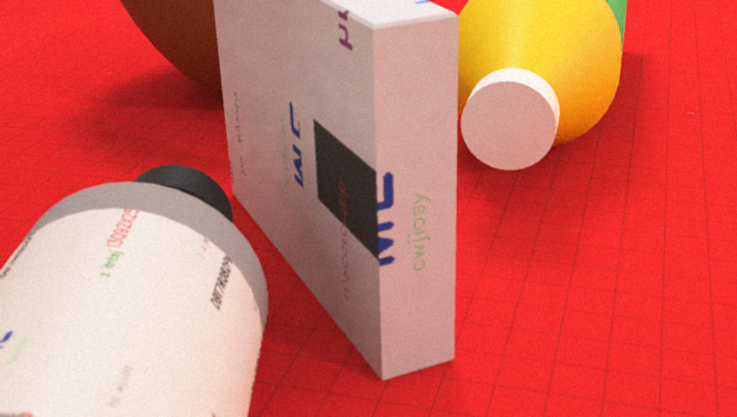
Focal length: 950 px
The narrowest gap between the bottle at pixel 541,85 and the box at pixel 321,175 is 4.3 centimetres.
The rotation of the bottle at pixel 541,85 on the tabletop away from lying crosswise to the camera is 75°.
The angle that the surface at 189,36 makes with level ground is 65°.
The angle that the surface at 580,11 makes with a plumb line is 46°.
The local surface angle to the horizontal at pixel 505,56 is 32°.
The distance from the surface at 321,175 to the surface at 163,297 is 8.1 centimetres.
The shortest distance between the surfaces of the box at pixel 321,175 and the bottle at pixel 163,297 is 2.0 centimetres.
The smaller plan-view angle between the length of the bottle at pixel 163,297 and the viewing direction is 2°.
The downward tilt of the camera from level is 26°.
